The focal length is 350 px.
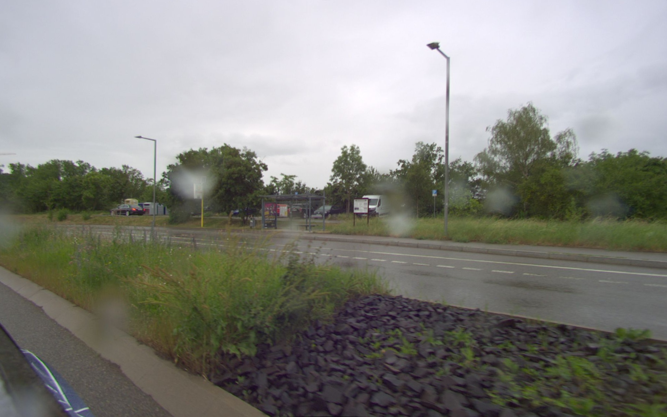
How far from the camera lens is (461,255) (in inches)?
454

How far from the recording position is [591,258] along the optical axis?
32.3ft

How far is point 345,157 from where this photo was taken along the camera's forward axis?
35037mm

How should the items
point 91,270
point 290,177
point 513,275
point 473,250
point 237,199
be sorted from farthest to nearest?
1. point 290,177
2. point 237,199
3. point 473,250
4. point 513,275
5. point 91,270

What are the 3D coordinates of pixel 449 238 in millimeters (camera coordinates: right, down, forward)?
(5412, 1338, 15450)

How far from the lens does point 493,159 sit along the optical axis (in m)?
36.5

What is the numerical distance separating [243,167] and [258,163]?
121cm

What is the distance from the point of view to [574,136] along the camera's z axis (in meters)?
32.7

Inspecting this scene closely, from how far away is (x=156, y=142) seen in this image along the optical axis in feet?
110

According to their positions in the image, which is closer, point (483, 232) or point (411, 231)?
point (483, 232)

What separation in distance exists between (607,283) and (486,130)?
1177 inches

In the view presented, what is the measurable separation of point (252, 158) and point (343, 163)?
10108 millimetres

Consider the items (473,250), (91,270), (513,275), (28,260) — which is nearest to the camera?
(91,270)

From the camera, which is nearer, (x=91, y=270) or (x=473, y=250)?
(x=91, y=270)

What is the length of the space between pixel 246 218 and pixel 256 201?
2385 mm

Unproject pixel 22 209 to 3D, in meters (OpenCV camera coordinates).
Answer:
(-56.86, 0.28, 64.45)

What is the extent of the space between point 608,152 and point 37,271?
6235 cm

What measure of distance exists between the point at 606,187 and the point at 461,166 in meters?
37.1

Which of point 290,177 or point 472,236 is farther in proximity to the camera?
point 290,177

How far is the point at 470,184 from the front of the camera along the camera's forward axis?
56.6 meters

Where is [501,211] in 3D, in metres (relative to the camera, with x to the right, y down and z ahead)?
(17.99, 0.40, 36.01)

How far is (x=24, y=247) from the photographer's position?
11.7 meters

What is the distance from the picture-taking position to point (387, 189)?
1535 inches
